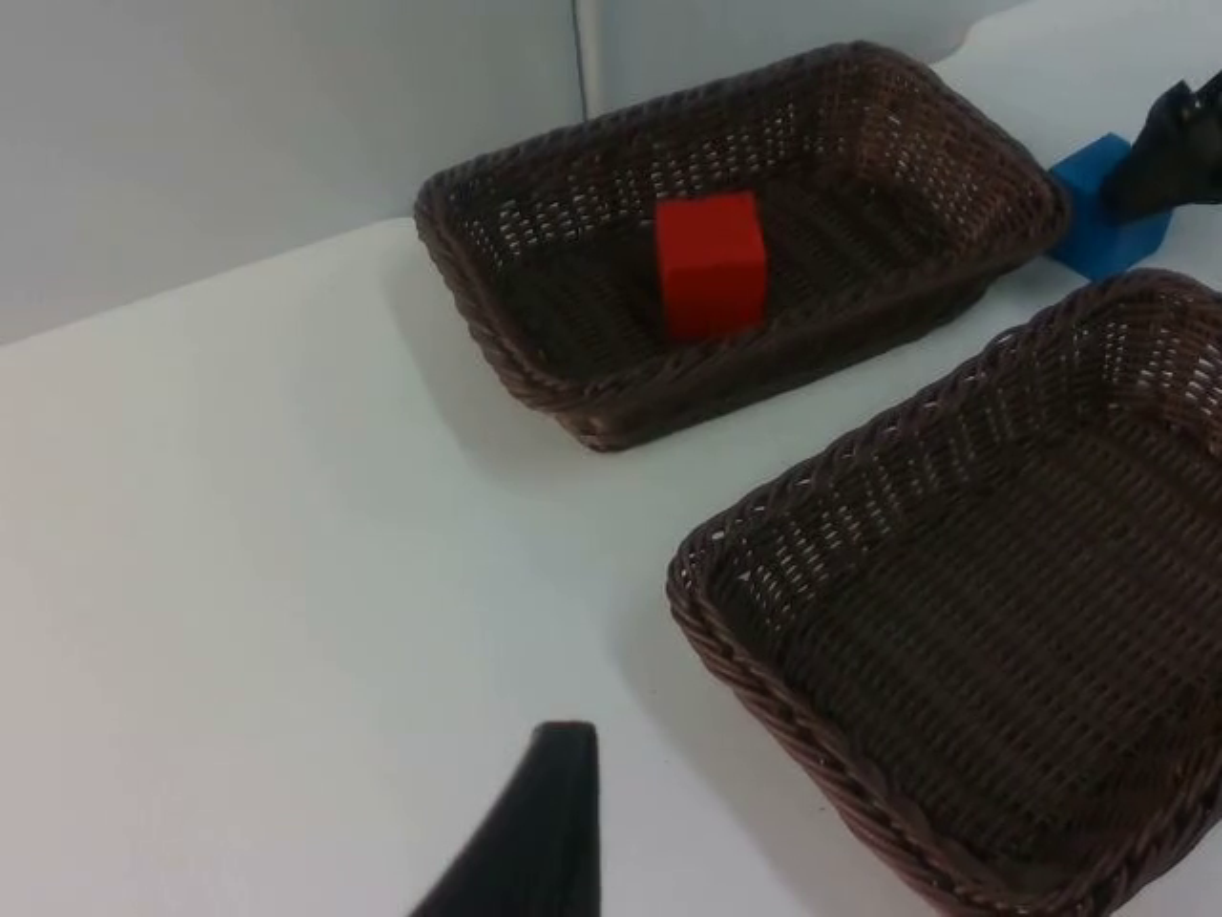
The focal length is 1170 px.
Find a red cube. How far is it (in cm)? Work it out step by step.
Pixel: (713, 266)
Opposite edges: (659, 272), (766, 260)
Span in the image = √((766 − 659)² + (272 − 260)²) = 108 px
True span ≈ 5.1 cm
Distance = focal length × true span / span in the image = 1170 × 5.1 / 108 = 55.2 cm
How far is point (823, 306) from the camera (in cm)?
53.3
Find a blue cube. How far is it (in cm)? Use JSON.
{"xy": [1096, 226], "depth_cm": 61.0}
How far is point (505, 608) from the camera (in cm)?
52.2
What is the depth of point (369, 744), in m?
0.48
